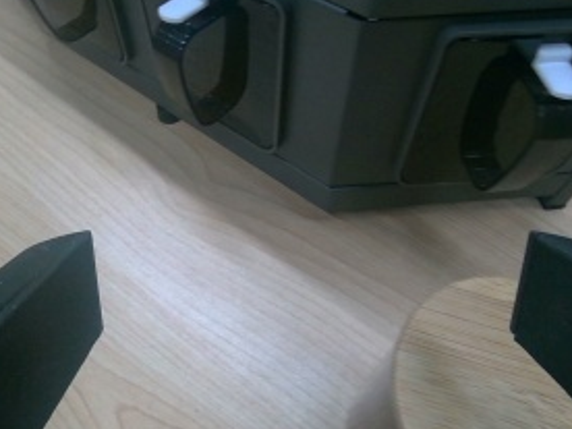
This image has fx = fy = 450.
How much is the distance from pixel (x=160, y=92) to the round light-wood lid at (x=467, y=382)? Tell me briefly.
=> Somewhere around 8.1 inches.
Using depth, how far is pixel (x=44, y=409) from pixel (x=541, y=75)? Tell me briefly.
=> Approximately 6.4 inches.
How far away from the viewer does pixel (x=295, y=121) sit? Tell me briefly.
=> Maybe 7.4 inches.
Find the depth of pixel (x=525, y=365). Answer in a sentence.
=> I'd say 4.3 inches.
